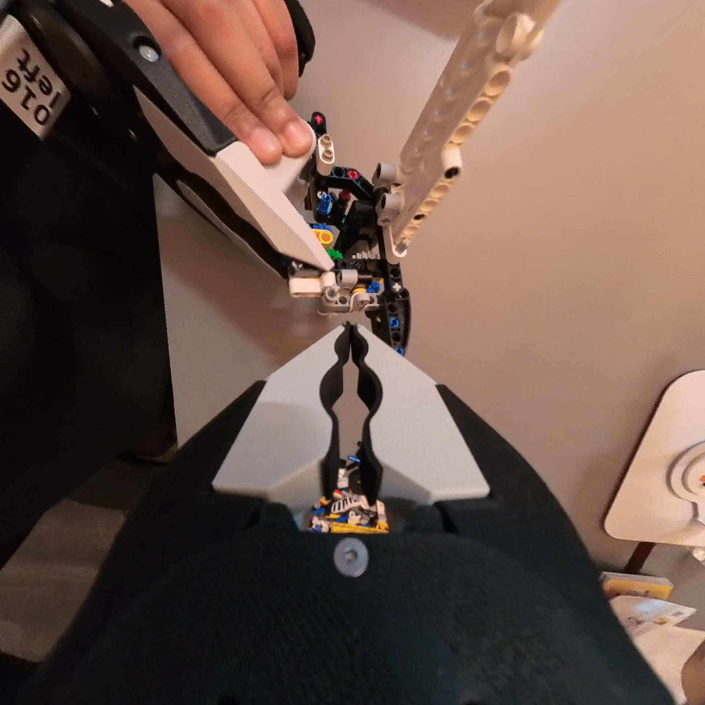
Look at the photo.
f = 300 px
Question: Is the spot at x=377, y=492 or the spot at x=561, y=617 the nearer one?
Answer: spot at x=561, y=617

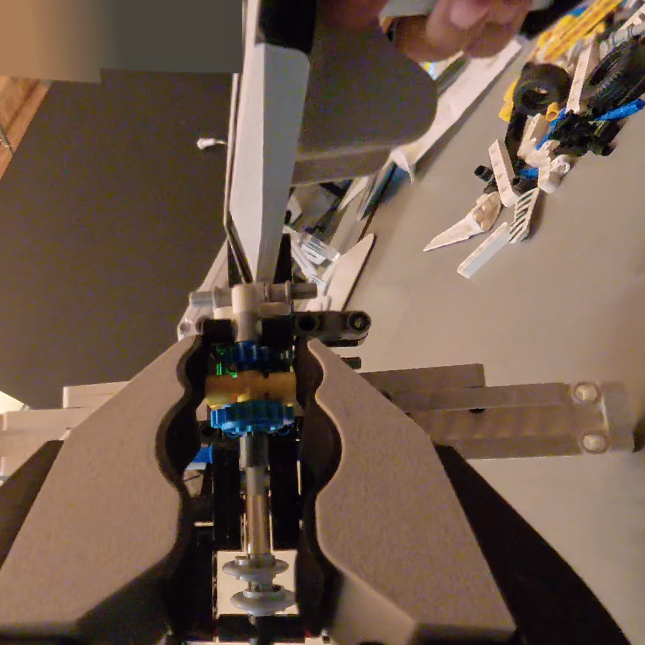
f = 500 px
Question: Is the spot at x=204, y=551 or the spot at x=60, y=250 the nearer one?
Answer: spot at x=204, y=551

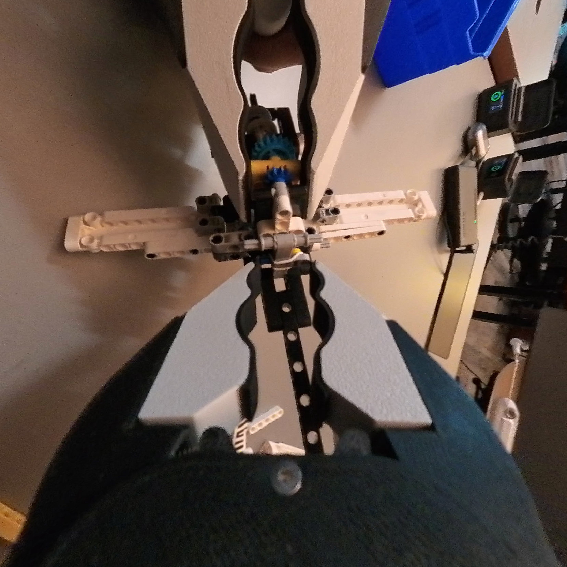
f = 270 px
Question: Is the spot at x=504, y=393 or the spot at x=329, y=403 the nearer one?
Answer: spot at x=329, y=403

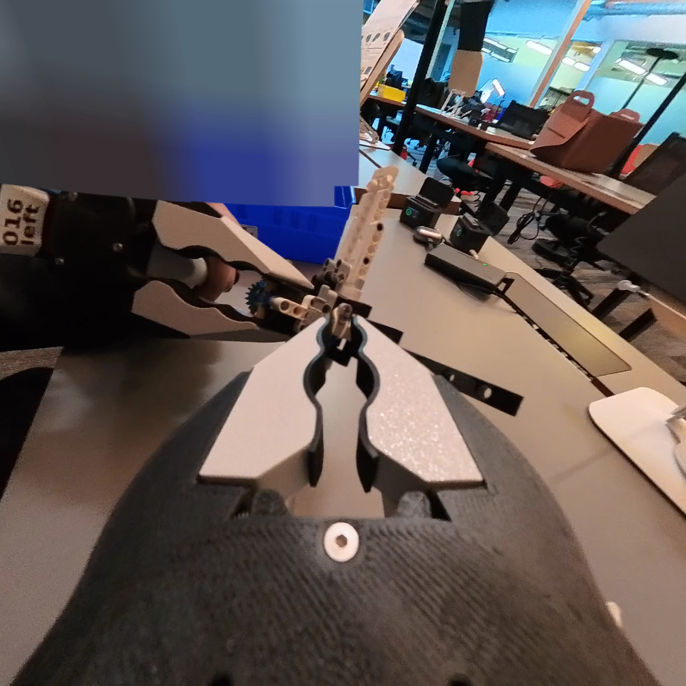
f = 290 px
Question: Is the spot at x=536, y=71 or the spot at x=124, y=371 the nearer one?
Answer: spot at x=124, y=371

